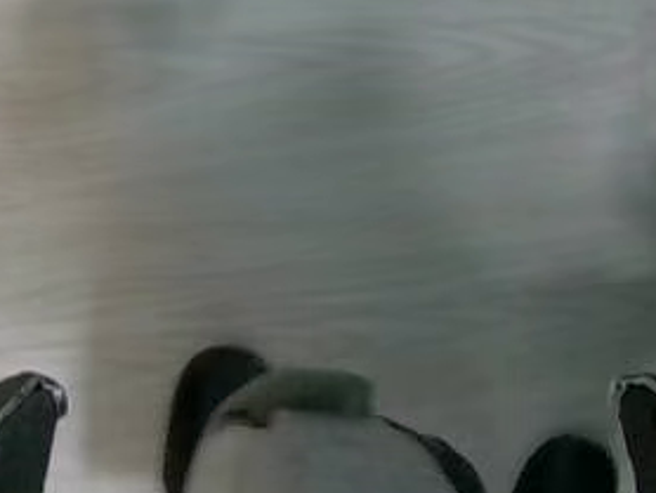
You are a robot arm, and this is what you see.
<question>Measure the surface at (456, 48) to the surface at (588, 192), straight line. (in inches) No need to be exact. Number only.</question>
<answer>5</answer>
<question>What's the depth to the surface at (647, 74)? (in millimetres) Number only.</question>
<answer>666</answer>
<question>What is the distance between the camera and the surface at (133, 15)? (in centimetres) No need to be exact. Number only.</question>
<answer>61</answer>
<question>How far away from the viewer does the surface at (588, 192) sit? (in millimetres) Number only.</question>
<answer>663</answer>
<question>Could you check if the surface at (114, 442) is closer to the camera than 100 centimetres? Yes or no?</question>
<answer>yes</answer>
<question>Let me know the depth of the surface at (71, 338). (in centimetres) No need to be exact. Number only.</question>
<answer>62</answer>
